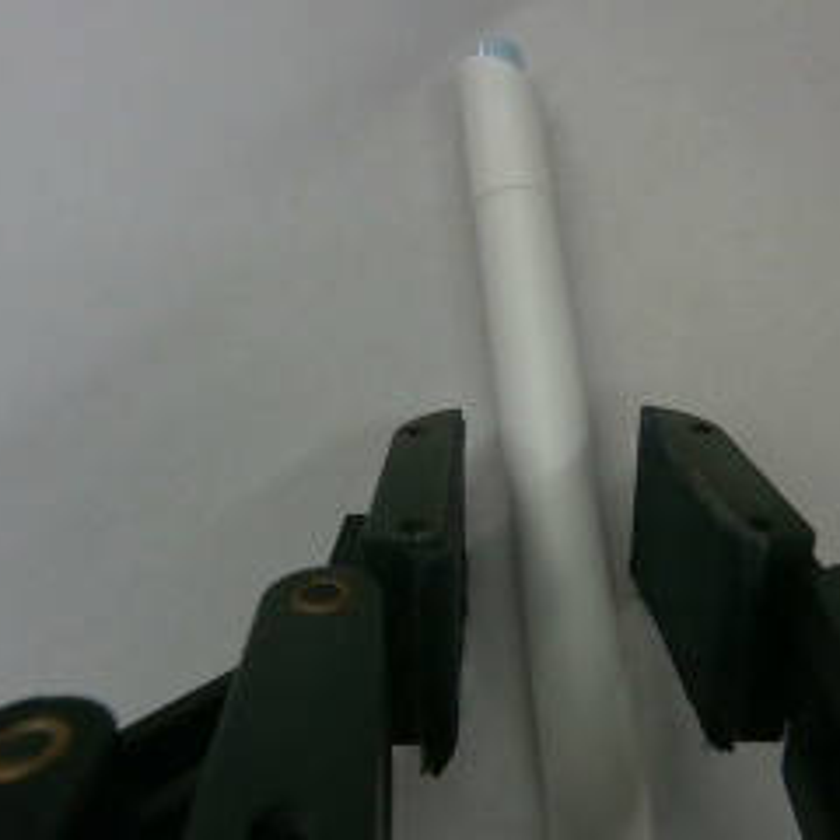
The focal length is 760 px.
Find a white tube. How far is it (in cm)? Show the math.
Position in the image: (596, 796)
Opposite edges: (504, 449), (587, 437)
Size in pixels = sqrt((587 - 504)^2 + (449 - 437)^2) = 84 px
Real size ≈ 1.0 cm
Depth = focal length * real size / size in pixels = 760 * 1.0 / 84 = 9.0 cm
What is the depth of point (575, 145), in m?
0.13
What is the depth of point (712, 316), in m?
0.12
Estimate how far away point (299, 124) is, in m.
0.13
